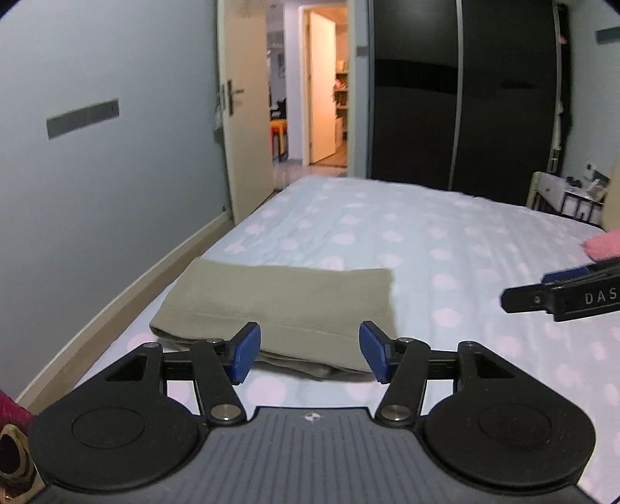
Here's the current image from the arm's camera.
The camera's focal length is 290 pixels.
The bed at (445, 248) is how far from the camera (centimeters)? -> It's about 86.0 centimeters away.
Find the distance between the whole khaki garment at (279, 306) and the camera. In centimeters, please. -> The whole khaki garment at (279, 306) sits about 55.1 centimeters away.
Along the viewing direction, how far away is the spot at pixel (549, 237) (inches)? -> Depth: 37.4 inches.
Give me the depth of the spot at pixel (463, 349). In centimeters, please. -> It's roughly 8.8 centimeters from the lens.
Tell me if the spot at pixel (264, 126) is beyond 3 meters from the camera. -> no
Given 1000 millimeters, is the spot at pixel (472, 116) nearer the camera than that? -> no
